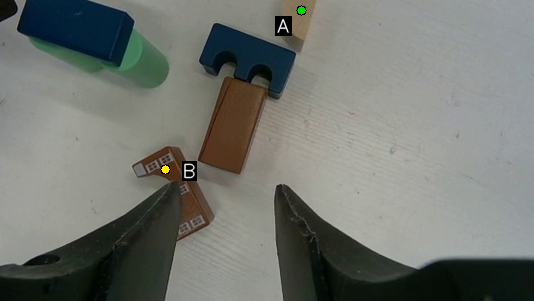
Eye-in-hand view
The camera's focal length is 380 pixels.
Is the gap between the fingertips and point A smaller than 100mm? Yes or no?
No
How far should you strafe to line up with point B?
Left 46mm
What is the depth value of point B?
Around 253mm
